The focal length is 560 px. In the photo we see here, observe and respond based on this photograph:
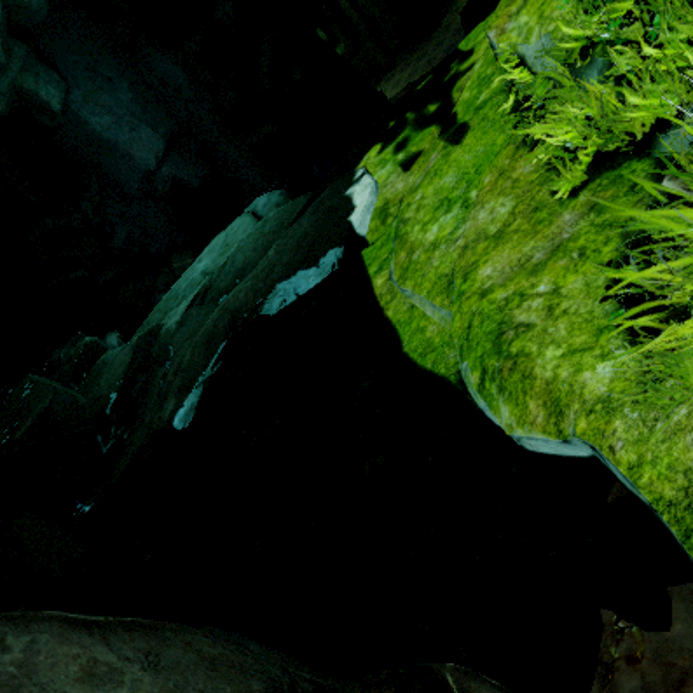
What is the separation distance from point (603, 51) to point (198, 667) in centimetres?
384

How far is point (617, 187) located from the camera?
3.56 meters

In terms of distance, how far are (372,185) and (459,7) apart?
28.5 meters

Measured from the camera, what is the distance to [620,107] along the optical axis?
10.4ft

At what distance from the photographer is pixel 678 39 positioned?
2907mm

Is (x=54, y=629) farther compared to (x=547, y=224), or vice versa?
(x=547, y=224)

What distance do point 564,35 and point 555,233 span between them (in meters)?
1.22

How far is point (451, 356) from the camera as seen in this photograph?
14.0 feet

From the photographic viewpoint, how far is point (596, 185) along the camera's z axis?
3.69m

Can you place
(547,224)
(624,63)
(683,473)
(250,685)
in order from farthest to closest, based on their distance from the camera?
(547,224), (624,63), (683,473), (250,685)

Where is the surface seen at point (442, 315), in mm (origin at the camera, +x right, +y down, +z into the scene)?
(740, -216, 4534)

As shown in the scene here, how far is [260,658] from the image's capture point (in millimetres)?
2188

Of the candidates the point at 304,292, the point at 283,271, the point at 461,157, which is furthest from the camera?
the point at 283,271

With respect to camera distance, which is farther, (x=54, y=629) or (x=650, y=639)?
(x=650, y=639)

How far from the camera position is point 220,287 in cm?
1131

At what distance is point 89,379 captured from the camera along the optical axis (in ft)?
43.5

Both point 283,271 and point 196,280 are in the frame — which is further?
point 196,280

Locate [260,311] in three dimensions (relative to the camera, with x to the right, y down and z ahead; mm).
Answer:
(-1238, -448, 7971)

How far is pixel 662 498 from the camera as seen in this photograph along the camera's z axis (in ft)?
7.23

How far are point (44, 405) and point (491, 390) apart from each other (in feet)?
35.4

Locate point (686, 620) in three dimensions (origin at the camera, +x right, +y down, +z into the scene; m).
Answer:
(1.30, 1.06, 2.11)

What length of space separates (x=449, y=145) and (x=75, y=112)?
1722 centimetres

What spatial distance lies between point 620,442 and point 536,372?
64 cm
